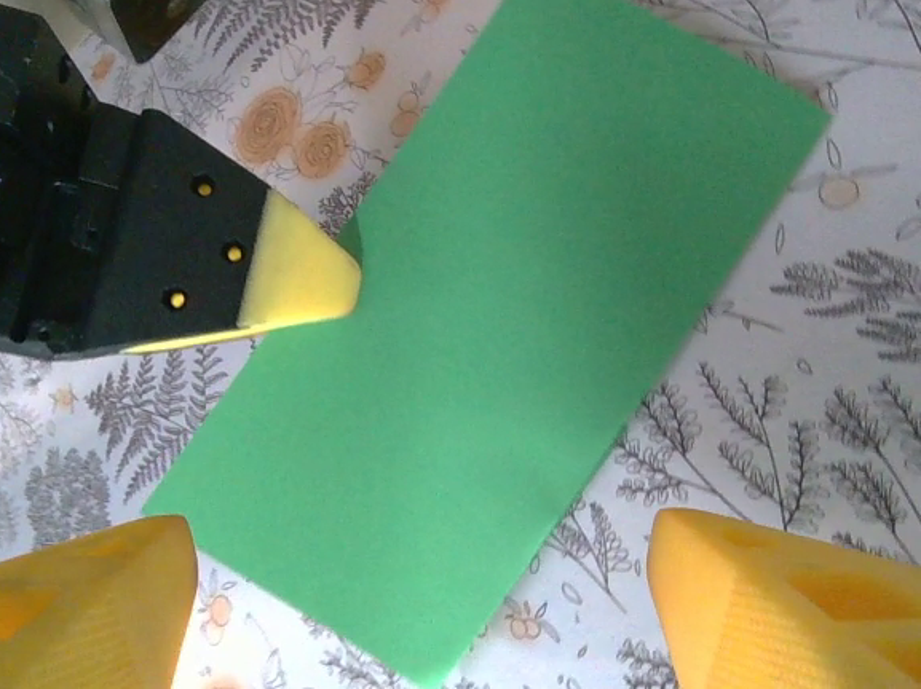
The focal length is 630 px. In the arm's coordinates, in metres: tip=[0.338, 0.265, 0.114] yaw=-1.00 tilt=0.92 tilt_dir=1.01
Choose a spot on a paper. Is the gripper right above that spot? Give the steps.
Paper: pixel (538, 243)
Where the gripper would land: (594, 541)
Offset right in the picture ≈ -0.001 m
Offset up in the picture ≈ 0.082 m
Picture right, in the arm's axes = (cos(yaw), sin(yaw)) = (cos(-1.00), sin(-1.00)) = (0.540, -0.841)
Picture up, in the arm's axes = (-sin(yaw), cos(yaw)) = (0.841, 0.540)
Move = offset right · picture right + offset up · picture up = -0.001 · (0.540, -0.841) + 0.082 · (0.841, 0.540) = (0.068, 0.045) m
Goal = tip + move = (0.338, 0.265) + (0.068, 0.045) = (0.406, 0.310) m
Length of the move = √(0.068² + 0.045²) = 0.082 m
Lined up (within 0.02 m)? 0.082 ≥ 0.02, so no
